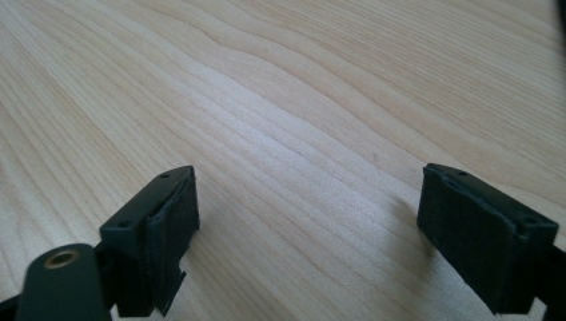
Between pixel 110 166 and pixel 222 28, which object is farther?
pixel 222 28

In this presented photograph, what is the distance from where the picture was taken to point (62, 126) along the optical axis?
123mm

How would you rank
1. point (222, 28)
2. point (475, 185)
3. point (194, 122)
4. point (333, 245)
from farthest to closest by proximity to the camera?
point (222, 28), point (194, 122), point (333, 245), point (475, 185)

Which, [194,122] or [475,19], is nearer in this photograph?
[194,122]

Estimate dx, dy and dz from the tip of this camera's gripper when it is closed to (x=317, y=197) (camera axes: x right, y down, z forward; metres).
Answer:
(0.004, 0.007, -0.005)

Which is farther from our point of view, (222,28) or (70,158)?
(222,28)

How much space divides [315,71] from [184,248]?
0.324 feet

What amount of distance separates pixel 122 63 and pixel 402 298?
0.155 m

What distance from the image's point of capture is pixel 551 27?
15.3cm

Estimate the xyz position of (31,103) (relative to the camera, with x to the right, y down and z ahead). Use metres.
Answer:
(-0.112, -0.025, 0.128)

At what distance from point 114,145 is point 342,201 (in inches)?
3.69

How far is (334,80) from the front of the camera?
0.442 feet

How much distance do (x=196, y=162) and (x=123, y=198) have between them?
0.097ft

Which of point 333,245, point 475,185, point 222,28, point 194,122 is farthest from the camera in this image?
point 222,28

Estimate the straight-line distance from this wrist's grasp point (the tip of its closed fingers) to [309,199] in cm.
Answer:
1.0

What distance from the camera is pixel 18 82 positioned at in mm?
134

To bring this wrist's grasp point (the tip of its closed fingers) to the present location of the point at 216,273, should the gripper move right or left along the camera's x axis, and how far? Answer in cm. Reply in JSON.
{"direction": "left", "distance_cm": 3.0}

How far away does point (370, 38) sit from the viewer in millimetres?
150

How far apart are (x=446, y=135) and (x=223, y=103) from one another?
0.314 feet

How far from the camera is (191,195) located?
83 mm

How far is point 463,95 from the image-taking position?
130 mm

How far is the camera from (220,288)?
92mm

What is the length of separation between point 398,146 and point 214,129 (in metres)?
0.076

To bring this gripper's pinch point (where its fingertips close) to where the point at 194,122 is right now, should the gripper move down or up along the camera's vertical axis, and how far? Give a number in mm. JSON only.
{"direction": "up", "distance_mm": 23}

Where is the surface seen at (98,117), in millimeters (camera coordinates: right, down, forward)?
(-80, -19, 125)

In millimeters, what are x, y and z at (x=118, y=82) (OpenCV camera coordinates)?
(-77, -36, 135)

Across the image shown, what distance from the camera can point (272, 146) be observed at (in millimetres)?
118
